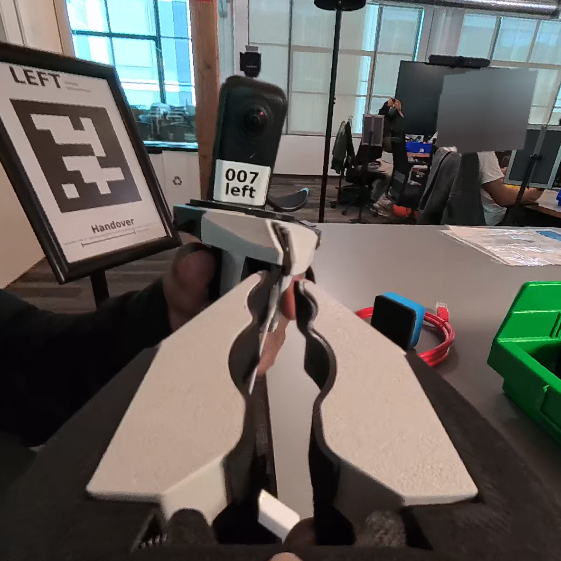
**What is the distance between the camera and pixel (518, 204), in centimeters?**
215.9 centimeters.

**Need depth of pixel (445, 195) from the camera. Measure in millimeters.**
2382 millimeters.

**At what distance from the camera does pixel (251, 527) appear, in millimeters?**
210 millimeters.

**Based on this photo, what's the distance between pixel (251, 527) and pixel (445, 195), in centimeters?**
249.2 centimeters.

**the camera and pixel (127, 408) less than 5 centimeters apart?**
No.

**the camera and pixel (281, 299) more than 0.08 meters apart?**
Yes.

